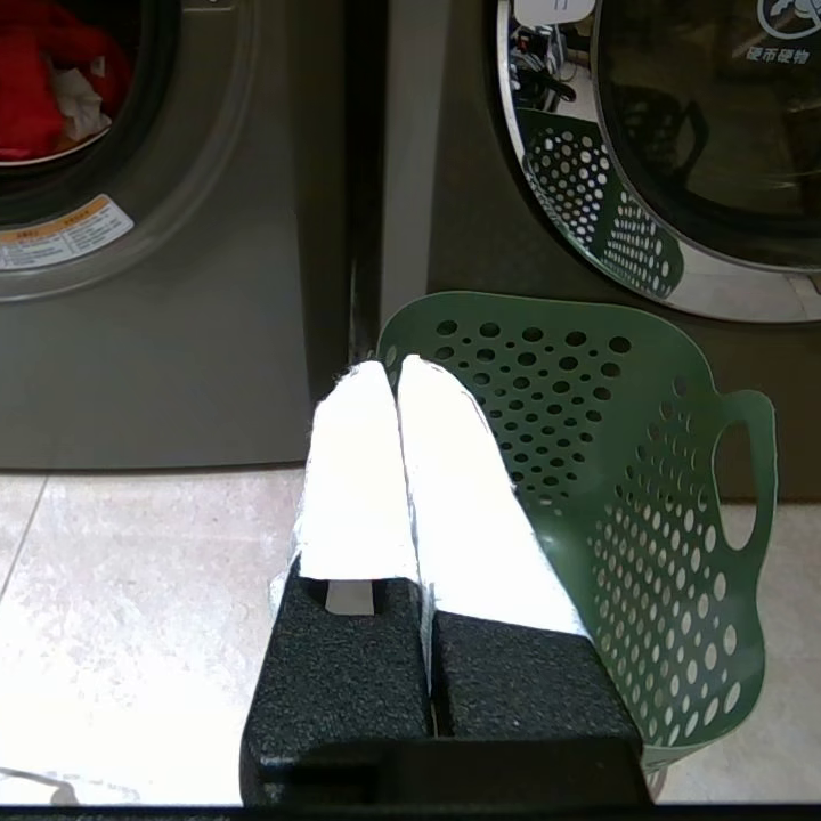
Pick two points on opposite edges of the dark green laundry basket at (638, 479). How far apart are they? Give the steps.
Physical size ≈ 35.1 cm
Edge pixels: (522, 298), (763, 672)
Size in pixels = √((763 − 522)² + (672 − 298)²) = 445 px
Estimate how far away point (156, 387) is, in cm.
80.7
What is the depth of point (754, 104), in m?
0.53
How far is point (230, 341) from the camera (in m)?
0.76
